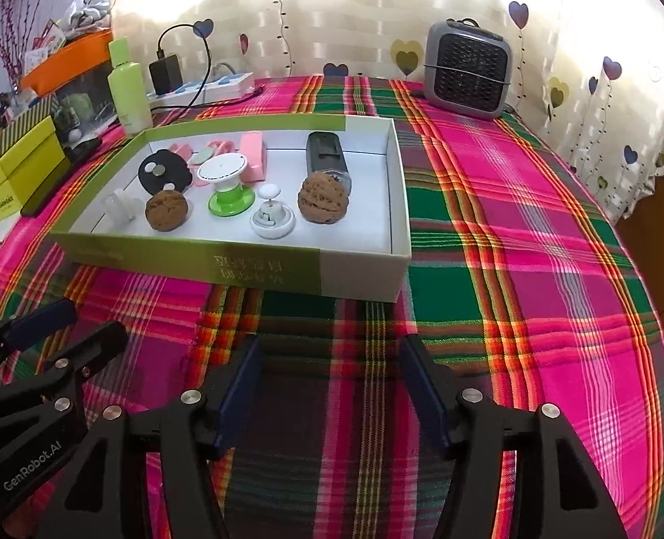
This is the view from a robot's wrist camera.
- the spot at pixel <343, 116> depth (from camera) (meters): 0.202
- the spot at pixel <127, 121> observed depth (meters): 0.272
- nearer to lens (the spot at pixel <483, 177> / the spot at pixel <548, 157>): spot at pixel <483, 177>
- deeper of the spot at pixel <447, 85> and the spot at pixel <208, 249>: spot at pixel <447, 85>
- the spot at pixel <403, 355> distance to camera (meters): 0.105
